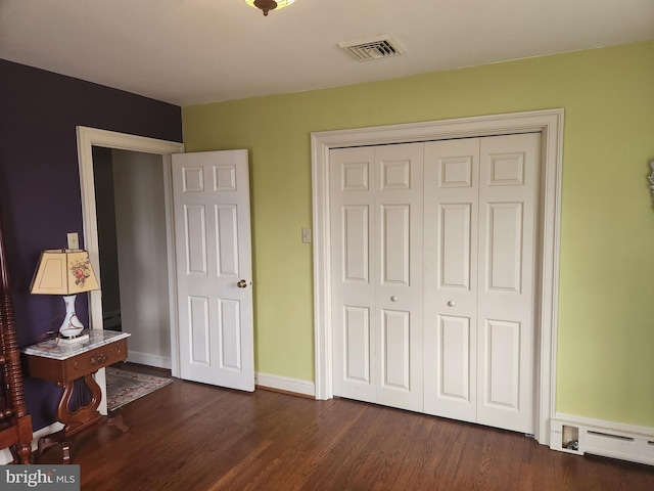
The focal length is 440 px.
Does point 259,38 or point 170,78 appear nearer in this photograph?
point 259,38

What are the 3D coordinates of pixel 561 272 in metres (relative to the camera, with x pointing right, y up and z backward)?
(1.38, -0.16, -2.62)

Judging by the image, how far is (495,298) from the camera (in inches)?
112

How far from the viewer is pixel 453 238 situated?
2.93 metres

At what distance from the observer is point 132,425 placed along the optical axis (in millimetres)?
3062

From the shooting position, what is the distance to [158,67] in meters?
2.70

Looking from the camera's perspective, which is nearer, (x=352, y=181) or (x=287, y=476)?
(x=287, y=476)

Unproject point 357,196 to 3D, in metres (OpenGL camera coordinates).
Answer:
(0.22, 0.35, -3.21)

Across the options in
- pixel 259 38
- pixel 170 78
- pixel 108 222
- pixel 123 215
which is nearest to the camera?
pixel 259 38

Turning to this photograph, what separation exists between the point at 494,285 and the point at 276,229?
1.64 metres

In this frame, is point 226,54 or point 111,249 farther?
point 111,249

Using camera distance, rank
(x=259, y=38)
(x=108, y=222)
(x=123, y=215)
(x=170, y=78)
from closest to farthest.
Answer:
(x=259, y=38) → (x=170, y=78) → (x=123, y=215) → (x=108, y=222)

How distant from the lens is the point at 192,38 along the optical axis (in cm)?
225

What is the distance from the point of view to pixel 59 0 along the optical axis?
6.02ft

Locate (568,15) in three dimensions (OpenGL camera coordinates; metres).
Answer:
(1.11, 1.05, -2.04)

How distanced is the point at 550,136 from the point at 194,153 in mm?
2563

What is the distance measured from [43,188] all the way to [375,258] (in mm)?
2197

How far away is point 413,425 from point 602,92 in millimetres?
2325

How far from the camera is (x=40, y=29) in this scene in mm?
2127

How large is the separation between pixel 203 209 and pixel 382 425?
2114 mm

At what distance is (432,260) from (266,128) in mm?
1616

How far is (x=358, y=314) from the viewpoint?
130 inches

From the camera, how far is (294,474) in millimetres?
2477
